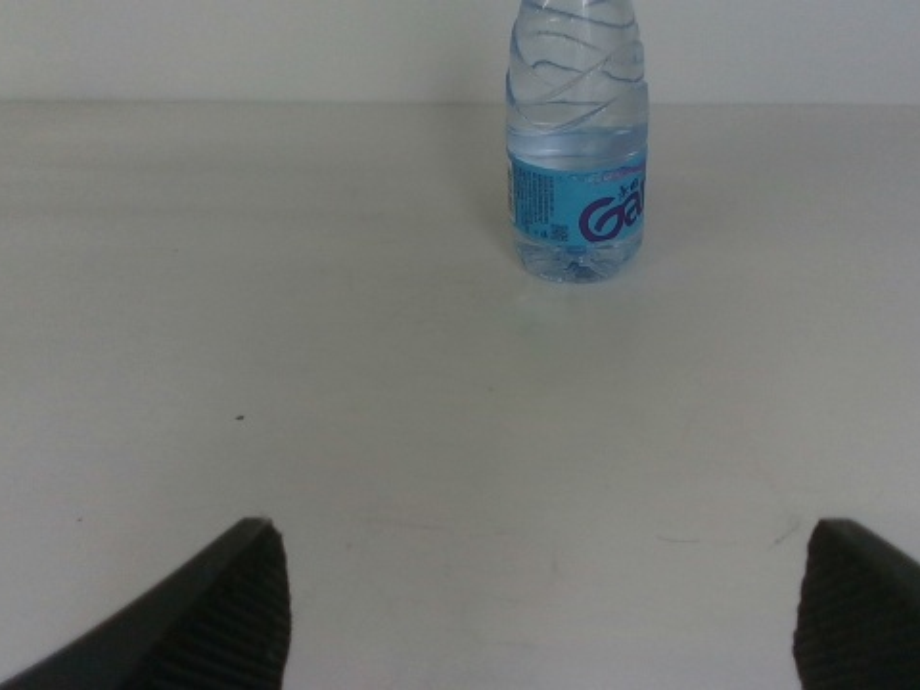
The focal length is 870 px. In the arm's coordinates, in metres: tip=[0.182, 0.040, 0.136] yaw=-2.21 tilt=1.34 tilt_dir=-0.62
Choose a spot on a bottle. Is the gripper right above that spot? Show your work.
Bottle: pixel (579, 92)
Spot straight below the gripper: below the picture
Gap right in the picture ≈ 0.024 m
Gap up in the picture ≈ 0.294 m
Picture right, in the arm's axes = (cos(yaw), sin(yaw)) = (cos(-2.21), sin(-2.21)) = (-0.597, -0.803)
Picture up, in the arm's axes = (-sin(yaw), cos(yaw)) = (0.803, -0.597)
Move = gap right × picture right + gap up × picture up = 0.024 × (-0.597, -0.803) + 0.294 × (0.803, -0.597) = (0.222, -0.195) m
Target = tip + move = (0.182, 0.040) + (0.222, -0.195) = (0.404, -0.155) m
Length of the move = √(0.222² + (-0.195)²) = 0.295 m
Lined up (within 0.02 m)? 0.295 ≥ 0.02, so no
